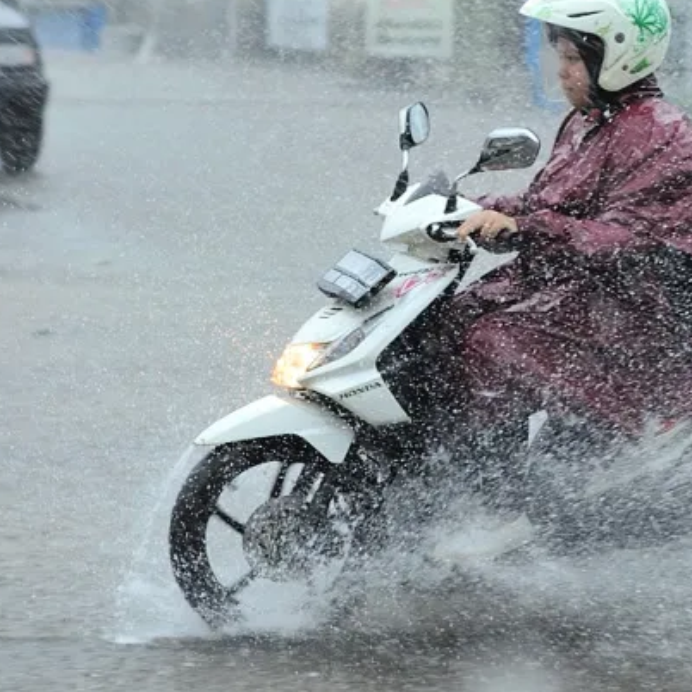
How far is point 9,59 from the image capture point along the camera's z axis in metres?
19.0

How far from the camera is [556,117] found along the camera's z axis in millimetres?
26070

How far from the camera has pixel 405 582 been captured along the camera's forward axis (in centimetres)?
631

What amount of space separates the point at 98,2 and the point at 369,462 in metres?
43.8

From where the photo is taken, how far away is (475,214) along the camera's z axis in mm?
5945

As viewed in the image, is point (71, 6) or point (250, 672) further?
point (71, 6)

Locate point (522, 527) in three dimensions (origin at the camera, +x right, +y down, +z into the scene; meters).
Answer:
(0.44, 0.45, 6.23)

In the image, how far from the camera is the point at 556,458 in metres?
6.26

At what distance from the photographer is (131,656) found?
6024 mm

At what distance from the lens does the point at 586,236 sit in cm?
608

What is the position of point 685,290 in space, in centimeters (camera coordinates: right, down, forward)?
(84, -14, 622)

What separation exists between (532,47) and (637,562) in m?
26.1

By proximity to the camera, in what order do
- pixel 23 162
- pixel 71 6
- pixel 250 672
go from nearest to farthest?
pixel 250 672, pixel 23 162, pixel 71 6

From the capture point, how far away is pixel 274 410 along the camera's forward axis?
238 inches

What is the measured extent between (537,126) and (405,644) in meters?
19.3

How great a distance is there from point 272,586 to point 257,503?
0.21 m

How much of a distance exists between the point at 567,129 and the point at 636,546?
108 cm

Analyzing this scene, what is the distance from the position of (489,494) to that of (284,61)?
34332 mm

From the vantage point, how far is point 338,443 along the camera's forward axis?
6.04 meters

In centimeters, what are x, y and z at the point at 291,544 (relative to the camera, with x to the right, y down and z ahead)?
(-13, 48, 611)

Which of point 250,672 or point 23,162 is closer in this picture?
point 250,672

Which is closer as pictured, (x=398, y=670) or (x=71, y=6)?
(x=398, y=670)

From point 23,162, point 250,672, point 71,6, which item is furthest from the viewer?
point 71,6
